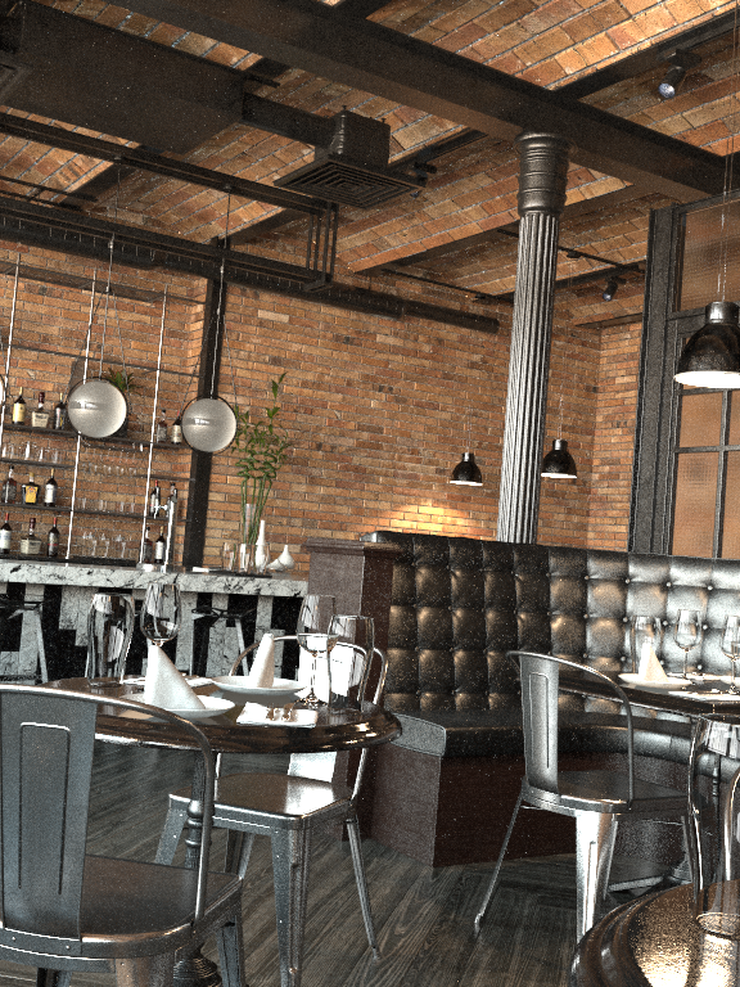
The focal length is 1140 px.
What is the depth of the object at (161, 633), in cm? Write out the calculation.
Edge pixels: (152, 582), (152, 688)
True size ≈ 24.0 cm
Size in pixels = 688 - 582 = 106 px
Distance from the camera = focal length × true size / size in pixels = 1140 × 24.0 / 106 = 258.1 cm
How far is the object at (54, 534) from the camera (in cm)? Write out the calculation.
Edge pixels: (54, 516), (53, 557)
True size ≈ 30.7 cm
Size in pixels = √((54 - 53)² + (557 - 516)²) = 41 px
Distance from the camera = focal length × true size / size in pixels = 1140 × 30.7 / 41 = 853.6 cm
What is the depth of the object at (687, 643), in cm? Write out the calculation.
Edge pixels: (691, 609), (685, 677)
True size ≈ 23.0 cm
Size in pixels = √((691 - 685)² + (677 - 609)²) = 68 px
Distance from the camera = focal length × true size / size in pixels = 1140 × 23.0 / 68 = 385.6 cm
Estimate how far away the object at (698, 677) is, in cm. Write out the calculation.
Edge pixels: (667, 677), (729, 679)
True size ≈ 22.2 cm
Size in pixels = √((729 - 667)² + (679 - 677)²) = 62 px
Distance from the camera = focal length × true size / size in pixels = 1140 × 22.2 / 62 = 408.2 cm
